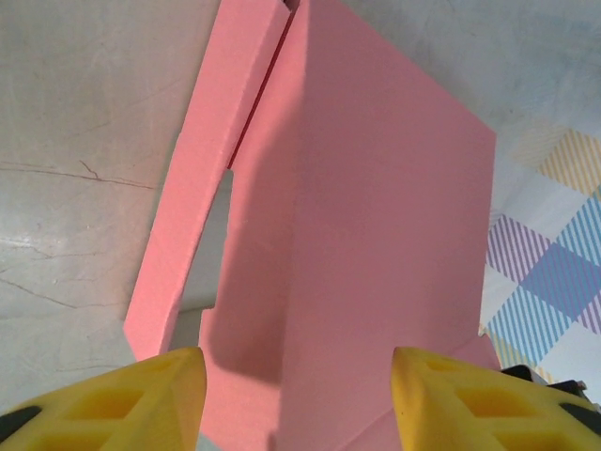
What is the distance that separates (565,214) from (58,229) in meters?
0.704

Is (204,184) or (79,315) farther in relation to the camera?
(79,315)

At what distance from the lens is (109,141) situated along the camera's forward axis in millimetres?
106

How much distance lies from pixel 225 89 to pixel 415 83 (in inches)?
3.33

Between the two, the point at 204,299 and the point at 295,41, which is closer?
the point at 295,41

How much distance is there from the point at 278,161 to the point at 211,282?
8.7cm

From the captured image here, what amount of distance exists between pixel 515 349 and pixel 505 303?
0.235 ft

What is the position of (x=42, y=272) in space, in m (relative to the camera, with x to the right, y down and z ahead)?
(-0.079, 0.014, 0.114)

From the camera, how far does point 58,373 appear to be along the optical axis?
141 mm

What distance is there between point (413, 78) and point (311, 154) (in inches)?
2.82

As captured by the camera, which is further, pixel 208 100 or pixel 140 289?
pixel 140 289

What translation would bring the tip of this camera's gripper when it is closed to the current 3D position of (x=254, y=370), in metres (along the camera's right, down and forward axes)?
(-0.013, 0.008, 0.019)

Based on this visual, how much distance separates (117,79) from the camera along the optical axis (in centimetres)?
9.8

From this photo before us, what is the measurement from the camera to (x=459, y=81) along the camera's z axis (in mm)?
230

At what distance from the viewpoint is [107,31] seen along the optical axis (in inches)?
3.55

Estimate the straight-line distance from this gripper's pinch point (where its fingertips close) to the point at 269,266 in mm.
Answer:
30

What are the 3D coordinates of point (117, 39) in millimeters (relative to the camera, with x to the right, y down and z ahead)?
(-45, -47, 93)

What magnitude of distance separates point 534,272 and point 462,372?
0.635 m

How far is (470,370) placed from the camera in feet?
0.246

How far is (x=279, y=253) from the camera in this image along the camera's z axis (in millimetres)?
107

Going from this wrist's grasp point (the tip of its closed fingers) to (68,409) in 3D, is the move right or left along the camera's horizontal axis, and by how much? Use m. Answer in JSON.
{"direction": "left", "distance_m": 0.040}

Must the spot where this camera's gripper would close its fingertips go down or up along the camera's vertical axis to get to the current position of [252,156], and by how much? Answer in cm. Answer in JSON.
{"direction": "up", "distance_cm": 5.6}

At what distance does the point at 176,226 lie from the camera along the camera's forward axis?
121mm

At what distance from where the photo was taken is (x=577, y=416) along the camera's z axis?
5.9cm

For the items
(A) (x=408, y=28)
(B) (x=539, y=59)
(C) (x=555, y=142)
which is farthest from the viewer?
(C) (x=555, y=142)

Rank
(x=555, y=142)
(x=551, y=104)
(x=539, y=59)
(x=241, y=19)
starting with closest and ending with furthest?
1. (x=241, y=19)
2. (x=539, y=59)
3. (x=551, y=104)
4. (x=555, y=142)

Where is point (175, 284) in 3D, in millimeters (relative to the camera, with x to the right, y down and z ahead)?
(-40, 19, 122)
